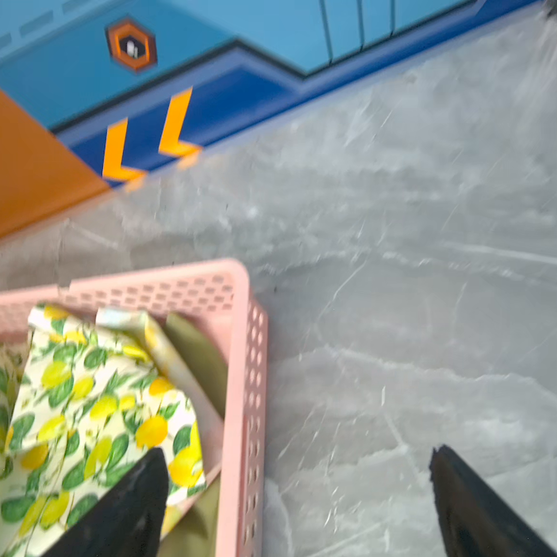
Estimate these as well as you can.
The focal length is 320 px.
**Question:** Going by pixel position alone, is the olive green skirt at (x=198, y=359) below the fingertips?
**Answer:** No

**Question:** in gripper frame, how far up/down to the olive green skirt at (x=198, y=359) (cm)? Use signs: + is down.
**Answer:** 9.5

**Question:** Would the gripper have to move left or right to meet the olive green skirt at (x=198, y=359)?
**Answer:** left

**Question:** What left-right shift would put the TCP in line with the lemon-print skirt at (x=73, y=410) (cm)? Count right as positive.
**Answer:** -17.3

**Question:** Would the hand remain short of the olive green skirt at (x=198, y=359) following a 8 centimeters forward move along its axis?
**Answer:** Yes

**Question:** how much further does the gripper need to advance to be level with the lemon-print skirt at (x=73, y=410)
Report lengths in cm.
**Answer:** 11.4

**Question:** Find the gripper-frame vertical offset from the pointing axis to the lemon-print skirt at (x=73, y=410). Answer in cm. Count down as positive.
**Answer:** 10.2

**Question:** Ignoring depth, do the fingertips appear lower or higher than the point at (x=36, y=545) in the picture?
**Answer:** Higher

